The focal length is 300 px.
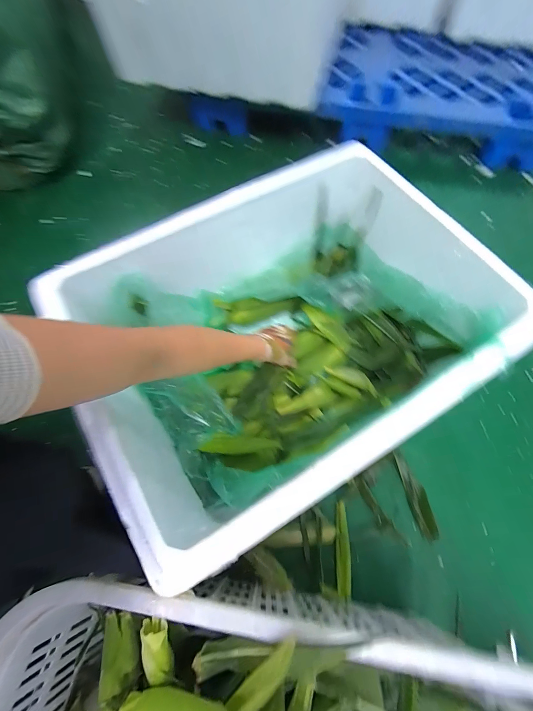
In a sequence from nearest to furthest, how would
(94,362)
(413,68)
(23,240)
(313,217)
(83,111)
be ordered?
(94,362) → (313,217) → (23,240) → (413,68) → (83,111)

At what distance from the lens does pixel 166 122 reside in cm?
108.2

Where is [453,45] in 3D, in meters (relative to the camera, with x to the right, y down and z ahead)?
(0.642, -1.051, 1.065)

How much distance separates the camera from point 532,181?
97.8 cm

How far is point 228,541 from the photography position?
0.29 m

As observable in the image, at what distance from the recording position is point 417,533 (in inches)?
21.65

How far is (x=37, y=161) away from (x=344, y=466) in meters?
1.16

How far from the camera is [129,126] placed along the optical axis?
1.11 meters

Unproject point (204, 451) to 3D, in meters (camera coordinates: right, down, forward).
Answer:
(-0.111, 0.177, 0.527)

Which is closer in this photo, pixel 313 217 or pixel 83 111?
pixel 313 217

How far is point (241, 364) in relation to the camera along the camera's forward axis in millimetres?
638

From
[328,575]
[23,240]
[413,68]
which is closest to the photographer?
[328,575]

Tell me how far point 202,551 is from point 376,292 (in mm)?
503

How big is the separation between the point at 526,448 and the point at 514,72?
1247 millimetres

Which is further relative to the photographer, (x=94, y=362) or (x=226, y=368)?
(x=226, y=368)

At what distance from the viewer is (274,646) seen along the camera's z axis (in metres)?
0.25

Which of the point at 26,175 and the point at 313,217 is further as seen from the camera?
the point at 26,175

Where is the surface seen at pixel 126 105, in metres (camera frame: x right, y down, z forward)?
(-0.469, -0.838, 1.079)

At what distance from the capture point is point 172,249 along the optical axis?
48.4cm

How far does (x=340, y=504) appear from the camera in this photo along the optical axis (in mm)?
565

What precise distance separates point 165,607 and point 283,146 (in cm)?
126.2

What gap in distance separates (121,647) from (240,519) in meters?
0.21

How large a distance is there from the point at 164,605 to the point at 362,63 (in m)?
1.51
